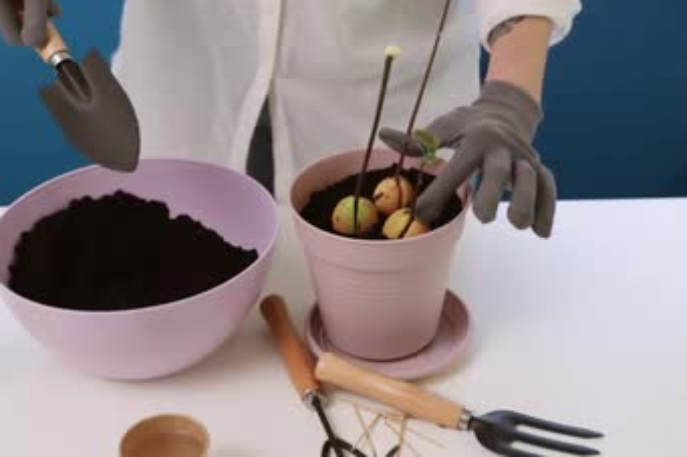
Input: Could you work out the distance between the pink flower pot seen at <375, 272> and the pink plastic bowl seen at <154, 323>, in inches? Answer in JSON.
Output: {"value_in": 7.4}
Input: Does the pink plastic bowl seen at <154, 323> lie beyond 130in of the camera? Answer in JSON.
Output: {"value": false}
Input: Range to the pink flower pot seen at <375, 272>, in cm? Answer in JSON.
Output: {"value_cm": 135.8}
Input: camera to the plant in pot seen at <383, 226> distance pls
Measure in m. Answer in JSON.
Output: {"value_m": 1.384}
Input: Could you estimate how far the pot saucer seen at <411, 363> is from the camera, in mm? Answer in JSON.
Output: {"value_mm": 1418}
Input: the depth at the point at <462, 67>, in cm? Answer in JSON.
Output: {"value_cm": 197.2}
